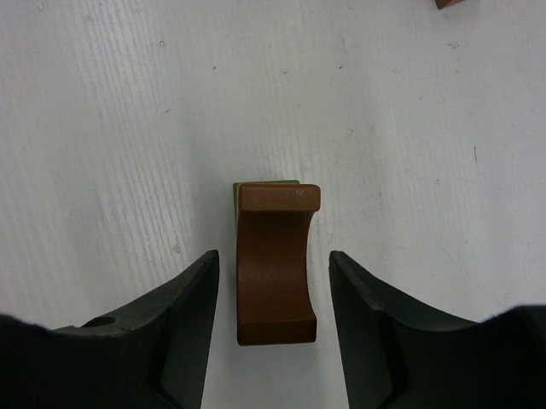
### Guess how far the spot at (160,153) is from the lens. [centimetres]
About 16.6 centimetres.

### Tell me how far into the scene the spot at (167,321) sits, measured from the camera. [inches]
About 3.0 inches.

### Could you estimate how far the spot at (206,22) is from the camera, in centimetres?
About 16.4 centimetres.

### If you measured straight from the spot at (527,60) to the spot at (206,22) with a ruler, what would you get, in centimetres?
About 18.1 centimetres.

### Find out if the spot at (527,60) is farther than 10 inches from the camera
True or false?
False.

